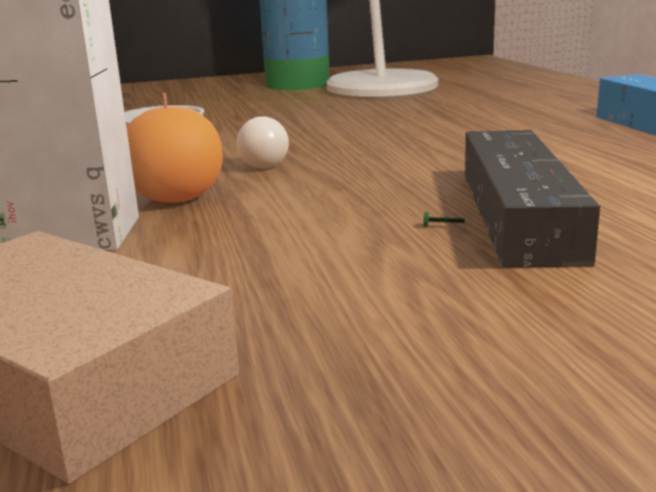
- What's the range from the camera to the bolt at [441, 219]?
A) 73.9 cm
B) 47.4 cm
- B
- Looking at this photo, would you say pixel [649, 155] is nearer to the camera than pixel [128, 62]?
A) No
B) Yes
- B
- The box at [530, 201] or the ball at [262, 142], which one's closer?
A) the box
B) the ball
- A
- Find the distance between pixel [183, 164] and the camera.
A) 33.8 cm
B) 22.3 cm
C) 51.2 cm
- C
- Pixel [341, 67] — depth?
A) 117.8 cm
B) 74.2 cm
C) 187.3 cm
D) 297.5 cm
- A
